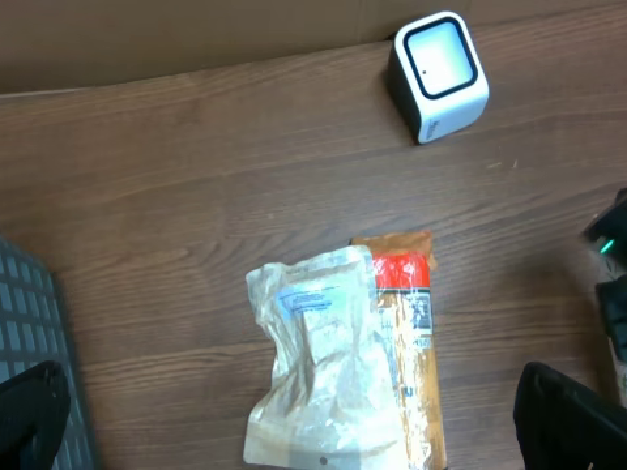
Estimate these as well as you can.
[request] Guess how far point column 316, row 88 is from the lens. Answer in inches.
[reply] 22.8 inches
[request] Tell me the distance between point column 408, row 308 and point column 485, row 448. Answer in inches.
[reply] 6.6 inches
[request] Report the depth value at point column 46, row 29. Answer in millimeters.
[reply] 511 millimeters
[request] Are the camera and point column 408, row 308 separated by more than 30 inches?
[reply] no
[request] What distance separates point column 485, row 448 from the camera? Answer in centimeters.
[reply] 45.9 centimeters
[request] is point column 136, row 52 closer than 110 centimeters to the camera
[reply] yes
